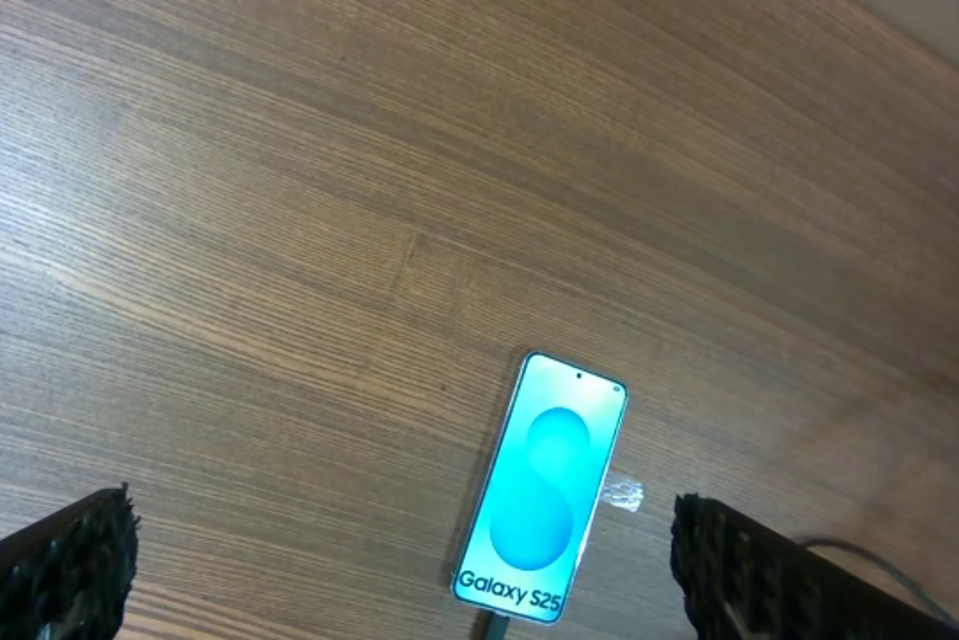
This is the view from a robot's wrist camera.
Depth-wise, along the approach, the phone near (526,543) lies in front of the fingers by 0.168 m.
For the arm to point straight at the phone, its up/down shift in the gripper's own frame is 0.185 m down.
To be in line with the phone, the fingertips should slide 0.064 m right.
